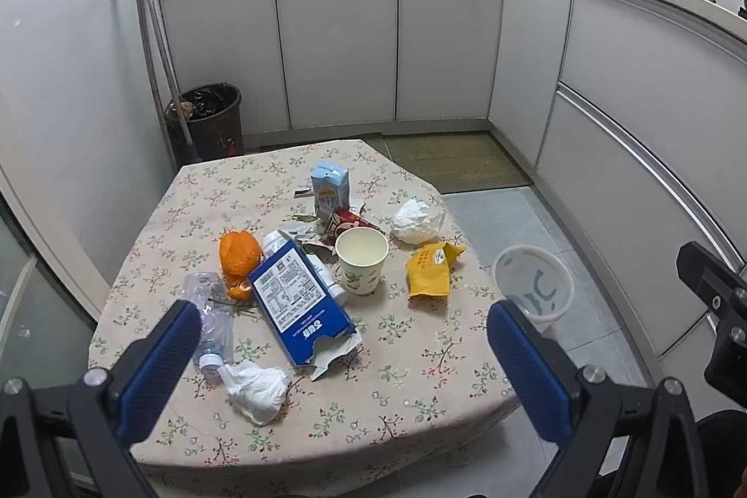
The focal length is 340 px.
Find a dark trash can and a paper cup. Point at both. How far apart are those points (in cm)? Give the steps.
Dark trash can: pixel (214, 123), depth: about 94.0 cm
Paper cup: pixel (361, 248), depth: about 46.3 cm
Difference in the image plane: about 50.9 cm
Depth difference = 94.0 - 46.3 = 47.7 cm
Straight-line distance = sqrt(difference in the image plane^2 + depth difference^2) = sqrt(50.9^2 + 47.7^2) = 69.8 cm
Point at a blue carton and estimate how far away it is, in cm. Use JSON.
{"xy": [294, 298], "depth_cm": 42.7}
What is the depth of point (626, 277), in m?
0.594
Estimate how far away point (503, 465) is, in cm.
44.7
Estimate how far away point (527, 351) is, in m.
0.081
